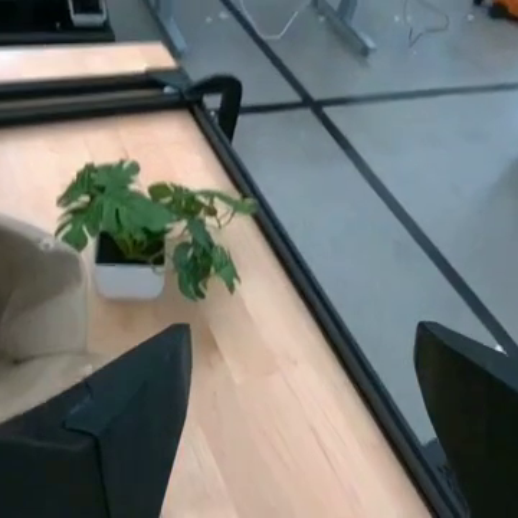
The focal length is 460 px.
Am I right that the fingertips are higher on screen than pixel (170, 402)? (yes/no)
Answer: yes
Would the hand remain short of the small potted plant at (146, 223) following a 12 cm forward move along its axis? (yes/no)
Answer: yes
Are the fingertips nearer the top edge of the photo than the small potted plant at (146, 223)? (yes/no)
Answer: no
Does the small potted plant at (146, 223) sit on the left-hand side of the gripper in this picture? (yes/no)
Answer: yes
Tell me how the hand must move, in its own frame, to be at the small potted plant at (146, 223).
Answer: left: 10.1 cm; down: 4.9 cm; forward: 27.1 cm
